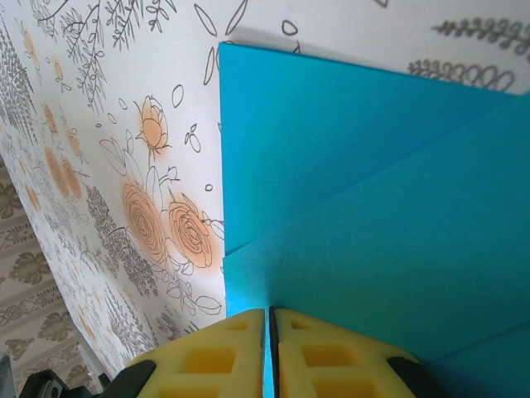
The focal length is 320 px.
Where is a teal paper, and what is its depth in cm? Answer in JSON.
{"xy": [412, 259], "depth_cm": 5.7}
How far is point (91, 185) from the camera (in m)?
0.188
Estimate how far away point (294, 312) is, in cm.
8.5
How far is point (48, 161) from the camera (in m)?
0.253
